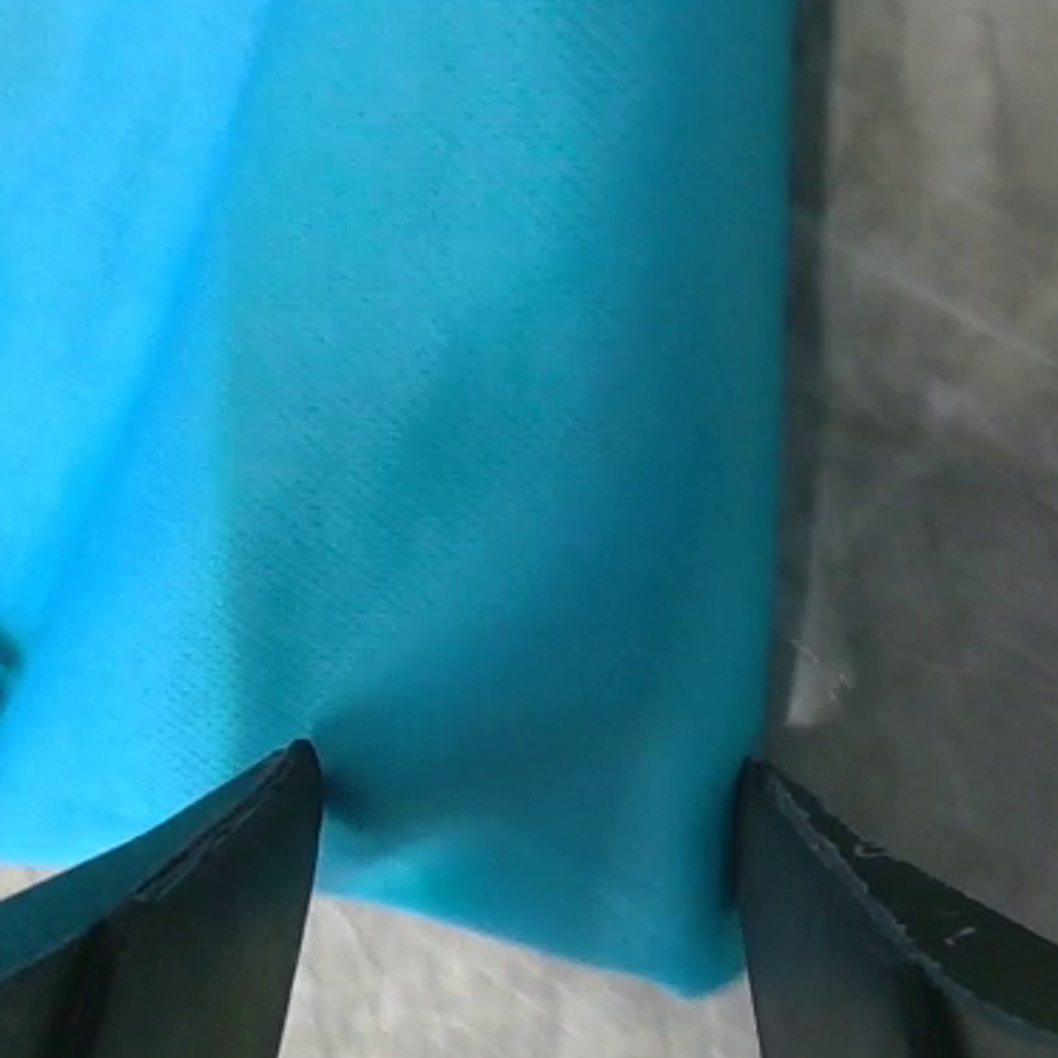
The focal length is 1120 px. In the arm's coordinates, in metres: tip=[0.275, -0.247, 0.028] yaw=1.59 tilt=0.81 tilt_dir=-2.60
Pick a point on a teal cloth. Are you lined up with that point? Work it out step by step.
Teal cloth: at (490, 445)
Spot straight below the gripper: (526, 782)
Offset right in the picture: about 0.002 m
Offset up in the picture: about 0.045 m
Picture right, in the arm's axes = (cos(yaw), sin(yaw)) = (cos(1.59), sin(1.59)) = (-0.019, 1.000)
Picture up, in the arm's axes = (-sin(yaw), cos(yaw)) = (-1.000, -0.019)
Move = offset right * picture right + offset up * picture up = 0.002 * (-0.019, 1.000) + 0.045 * (-1.000, -0.019) = (-0.045, 0.001) m
Target = tip + move = (0.275, -0.247) + (-0.045, 0.001) = (0.230, -0.246) m
Length of the move = sqrt((-0.045)^2 + 0.001^2) = 0.045 m
Lined up (within 0.02 m)? 0.045 >= 0.02, so no
